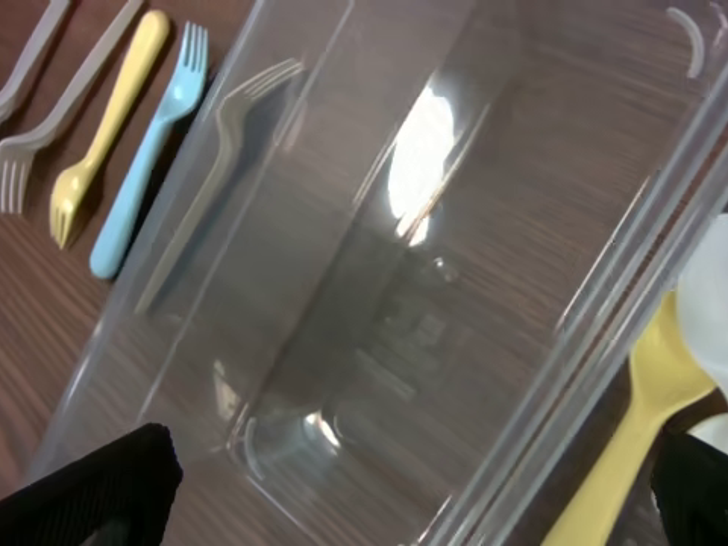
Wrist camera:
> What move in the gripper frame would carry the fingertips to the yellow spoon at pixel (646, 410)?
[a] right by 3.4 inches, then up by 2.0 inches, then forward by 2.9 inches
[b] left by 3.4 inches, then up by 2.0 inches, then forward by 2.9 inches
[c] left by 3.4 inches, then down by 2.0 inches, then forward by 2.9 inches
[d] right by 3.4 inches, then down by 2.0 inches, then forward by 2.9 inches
[d] right by 3.4 inches, then down by 2.0 inches, then forward by 2.9 inches
